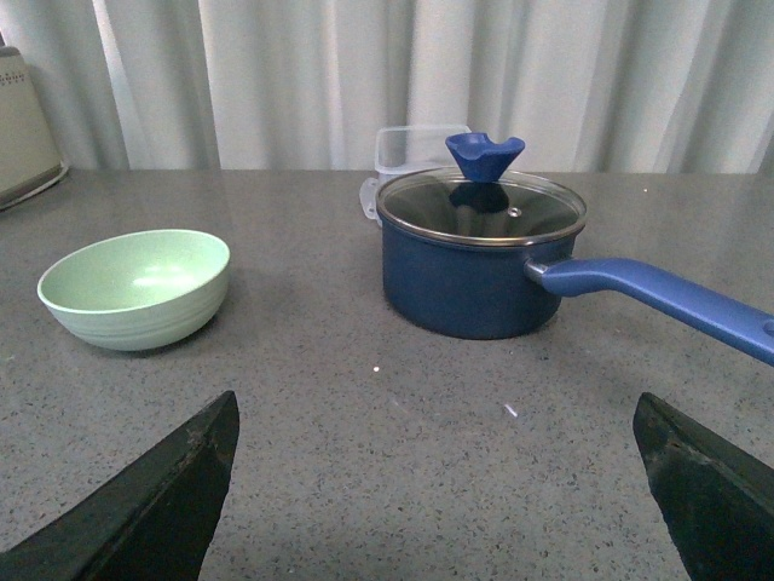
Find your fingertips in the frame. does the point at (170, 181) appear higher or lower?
Higher.

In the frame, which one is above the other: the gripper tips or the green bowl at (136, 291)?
The green bowl at (136, 291).

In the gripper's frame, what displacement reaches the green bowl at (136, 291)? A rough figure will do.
Left by 228 mm, down by 135 mm, forward by 287 mm.

